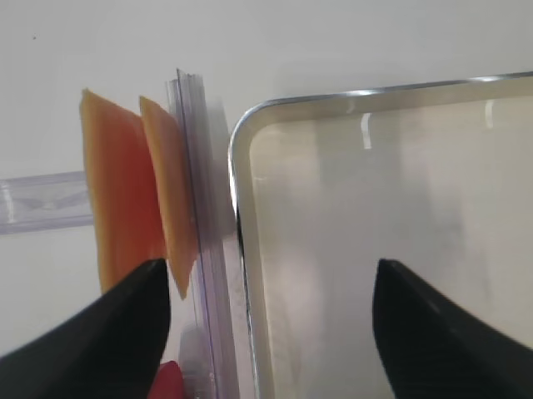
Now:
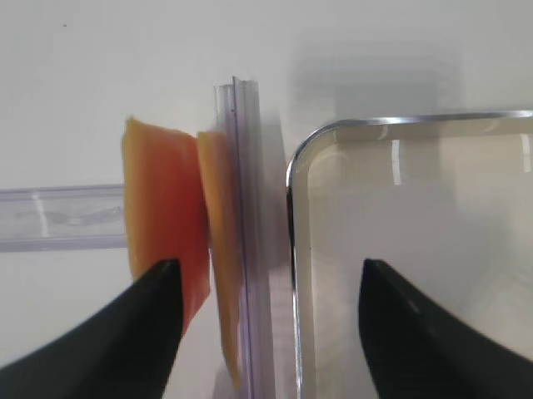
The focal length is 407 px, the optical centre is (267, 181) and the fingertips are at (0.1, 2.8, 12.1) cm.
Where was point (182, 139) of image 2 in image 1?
[134, 117]
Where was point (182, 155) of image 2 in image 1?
[135, 131]
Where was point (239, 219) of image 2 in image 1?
[192, 193]
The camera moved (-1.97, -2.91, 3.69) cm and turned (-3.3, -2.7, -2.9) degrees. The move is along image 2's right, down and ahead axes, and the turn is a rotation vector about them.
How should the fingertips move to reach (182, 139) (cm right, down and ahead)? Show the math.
Same point in image 1: (134, 117)
Lens distortion: small
With the camera's turn undone = (134, 117) rotated by (3.3, 2.7, 2.9) degrees = (158, 88)
Parallax in y = 88 - 139 = -51 px
Pixels from centre = 88 - 181 = -93 px
Depth = (focal length * move down - pixels from centre * move ahead) / parallax = (407 * (-2.91) - (-93) * 3.69) / (-51) = (-1184.37 - (-343.17)) / (-51) = -841.2 / (-51) = 16.5 cm
Right of the camera = (x - centre x) * depth / focal length = (182 - 267) * 16.5 / 407 = -3.4 cm
Down from the camera = (y - centre y) * depth / focal length = (139 - 181) * 16.5 / 407 = -1.7 cm
Offset = (right, down, depth) - fingertips = (-3.4, -1.7, 16.5) - (0.1, 2.8, 12.1) = (-3.5, -4.5, 4.4) cm
Between the fingers? no
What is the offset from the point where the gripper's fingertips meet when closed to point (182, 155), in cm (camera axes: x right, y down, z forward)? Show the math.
Same point in image 1: (135, 131)
Lens distortion: small
With the camera's turn undone = (135, 131) rotated by (3.3, 2.7, 2.9) degrees = (158, 102)
Parallax in y = 102 - 155 = -53 px
Pixels from centre = 102 - 181 = -79 px
Depth = (focal length * move down - pixels from centre * move ahead) / parallax = (407 * (-2.91) - (-79) * 3.69) / (-53) = (-1184.37 - (-291.51)) / (-53) = -892.86 / (-53) = 16.8 cm
Right of the camera = (x - centre x) * depth / focal length = (182 - 267) * 16.8 / 407 = -3.5 cm
Down from the camera = (y - centre y) * depth / focal length = (155 - 181) * 16.8 / 407 = -1.1 cm
Offset = (right, down, depth) - fingertips = (-3.5, -1.1, 16.8) - (0.1, 2.8, 12.1) = (-3.6, -3.9, 4.7) cm
Between the fingers? no
